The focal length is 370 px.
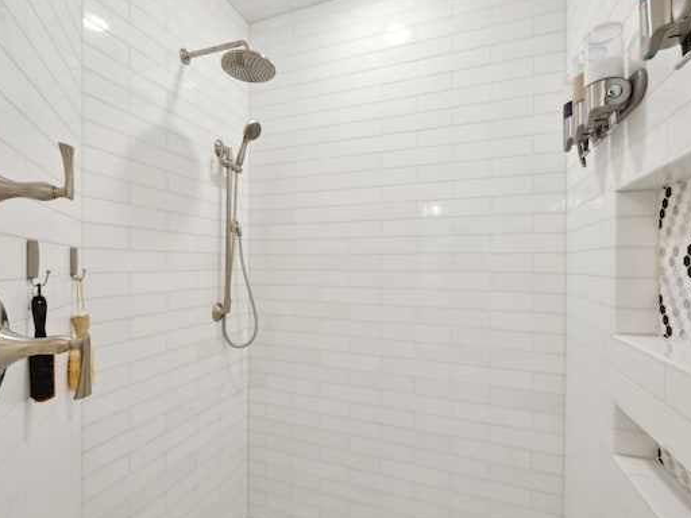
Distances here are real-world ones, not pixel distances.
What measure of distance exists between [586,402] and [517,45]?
1.48m

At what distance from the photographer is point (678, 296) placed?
93 cm

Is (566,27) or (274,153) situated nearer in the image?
(566,27)

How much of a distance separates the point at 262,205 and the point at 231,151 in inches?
12.7

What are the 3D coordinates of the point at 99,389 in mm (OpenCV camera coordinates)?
(-843, 447, 1293)

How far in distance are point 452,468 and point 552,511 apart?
421mm

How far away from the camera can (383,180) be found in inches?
72.8

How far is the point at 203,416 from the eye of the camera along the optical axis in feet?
5.87

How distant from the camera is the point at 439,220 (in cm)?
175

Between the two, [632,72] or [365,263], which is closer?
[632,72]

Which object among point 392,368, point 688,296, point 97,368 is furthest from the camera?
point 392,368

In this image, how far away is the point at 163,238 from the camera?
5.17 feet

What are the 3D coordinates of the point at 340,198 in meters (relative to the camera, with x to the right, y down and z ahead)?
(-0.02, -0.31, 1.93)

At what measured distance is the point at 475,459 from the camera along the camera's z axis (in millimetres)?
1675

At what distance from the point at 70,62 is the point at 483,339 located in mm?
1801

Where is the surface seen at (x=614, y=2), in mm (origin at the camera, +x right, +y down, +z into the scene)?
(756, -721, 1042)

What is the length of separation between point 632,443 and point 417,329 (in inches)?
35.5

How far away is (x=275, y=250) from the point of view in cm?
207

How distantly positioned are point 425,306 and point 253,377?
1066 millimetres

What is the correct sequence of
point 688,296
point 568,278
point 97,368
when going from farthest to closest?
1. point 568,278
2. point 97,368
3. point 688,296

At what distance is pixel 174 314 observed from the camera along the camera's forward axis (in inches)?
63.9

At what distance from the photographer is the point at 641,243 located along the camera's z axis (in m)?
1.02

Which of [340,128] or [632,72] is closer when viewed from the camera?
[632,72]
